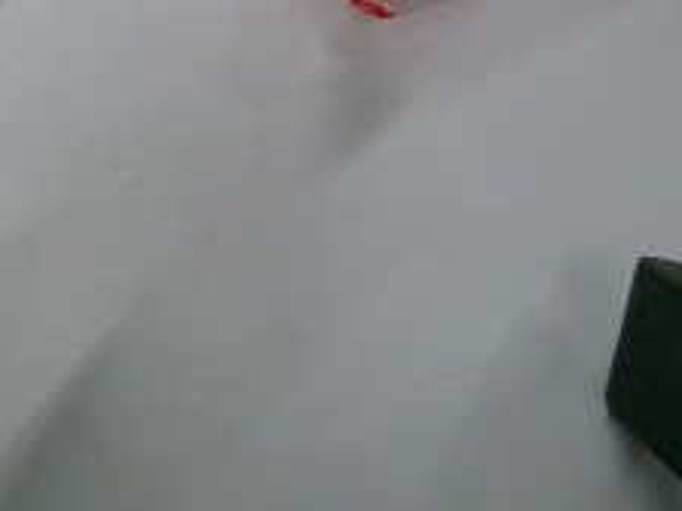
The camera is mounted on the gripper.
Q1. Please verify whether the lens is less than 7 in from the spot at pixel (108,325).
A: Yes
B: No
A1. A

Q2. What depth does the camera see the spot at pixel (392,402) at?
A: 8 in
B: 17 in
C: 4 in
D: 2 in
A2. C

Q3. What depth would a depth sensor at the camera report for the spot at pixel (29,26)?
A: 43 in
B: 22 in
C: 6 in
D: 11 in
A3. C

Q4. Which is at less depth: the spot at pixel (133,426) or the spot at pixel (677,436)?
A: the spot at pixel (133,426)
B: the spot at pixel (677,436)
A4. B

Q5. The spot at pixel (133,426) from the spot at pixel (29,26), distance?
A: 7 in
B: 2 in
C: 4 in
D: 1 in
A5. C

Q6. Please tell me the depth of the spot at pixel (120,384) as seen from the camera. No need to be exact.
A6. 4 in.

Q7. How far off is the spot at pixel (582,494) from whoever took this picture?
A: 4 in
B: 9 in
C: 19 in
A7. A

